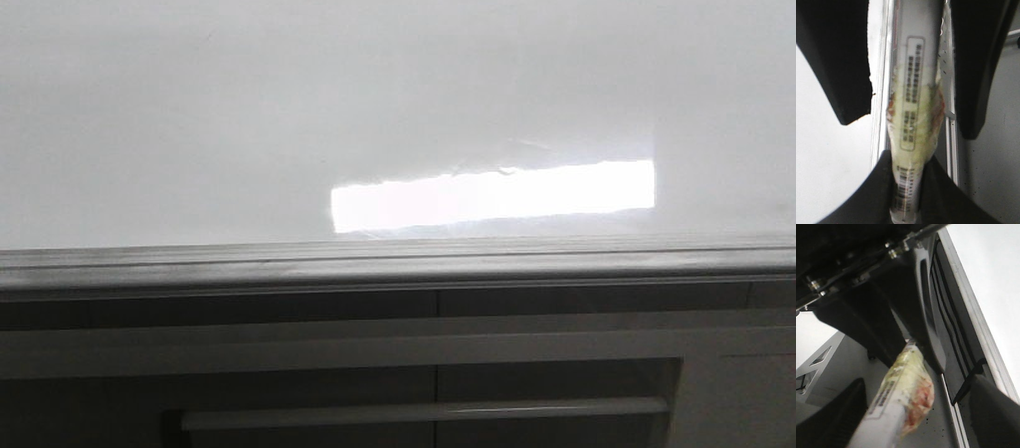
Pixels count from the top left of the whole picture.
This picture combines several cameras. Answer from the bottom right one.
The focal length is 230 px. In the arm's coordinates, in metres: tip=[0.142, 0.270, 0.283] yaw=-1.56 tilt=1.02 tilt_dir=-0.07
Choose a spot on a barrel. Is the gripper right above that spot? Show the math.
Barrel: pixel (886, 410)
Going straight down, the gripper lands at: (922, 393)
Offset right in the picture ≈ -0.016 m
Offset up in the picture ≈ -0.020 m
Picture right, in the arm's axes = (cos(yaw), sin(yaw)) = (cos(-1.56), sin(-1.56)) = (0.011, -1.000)
Picture up, in the arm's axes = (-sin(yaw), cos(yaw)) = (1.000, 0.011)
Move = offset right * picture right + offset up * picture up = -0.016 * (0.011, -1.000) + (-0.020) * (1.000, 0.011) = (-0.020, 0.016) m
Target = tip + move = (0.142, 0.270) + (-0.020, 0.016) = (0.122, 0.286) m
Length of the move = sqrt((-0.020)^2 + 0.016^2) = 0.026 m
Lined up (within 0.02 m)? 0.026 >= 0.02, so no
